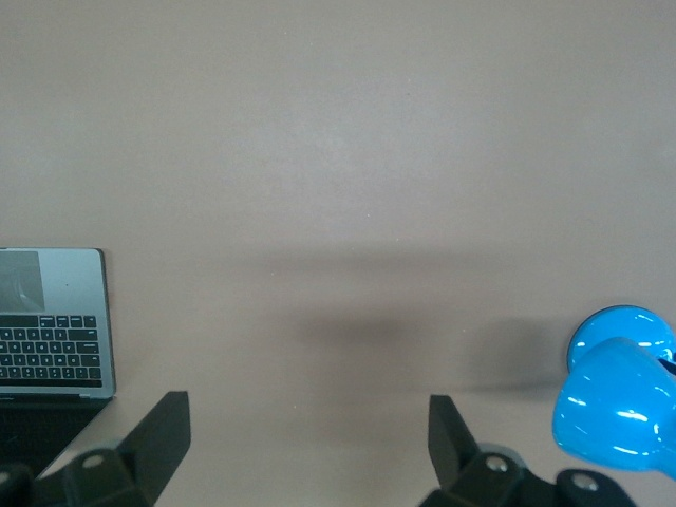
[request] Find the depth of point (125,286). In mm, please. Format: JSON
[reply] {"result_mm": 551}
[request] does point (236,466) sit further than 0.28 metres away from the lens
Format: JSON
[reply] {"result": true}
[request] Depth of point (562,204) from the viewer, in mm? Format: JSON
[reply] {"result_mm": 529}
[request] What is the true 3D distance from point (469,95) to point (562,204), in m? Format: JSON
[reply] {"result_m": 0.186}
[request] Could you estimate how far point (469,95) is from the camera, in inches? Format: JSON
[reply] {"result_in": 20.1}
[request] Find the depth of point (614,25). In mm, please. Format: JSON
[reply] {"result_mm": 496}
